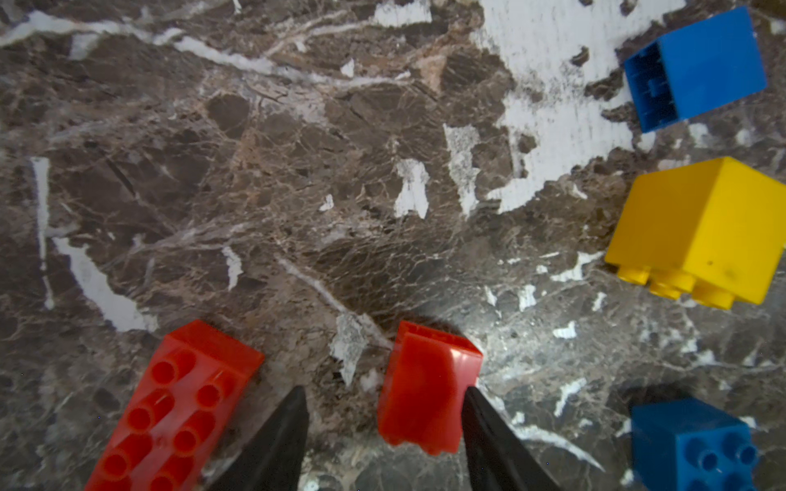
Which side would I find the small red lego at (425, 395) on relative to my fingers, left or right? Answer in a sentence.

Relative to the end effector, the small red lego at (425, 395) falls on the right.

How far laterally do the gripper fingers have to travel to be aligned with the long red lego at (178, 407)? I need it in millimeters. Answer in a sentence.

The left/right displacement of the long red lego at (178, 407) relative to the tool tip is 70 mm to the left.

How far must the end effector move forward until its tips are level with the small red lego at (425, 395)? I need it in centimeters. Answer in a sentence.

Along the tool axis, the small red lego at (425, 395) sits beyond the tool tip by 0.9 cm.

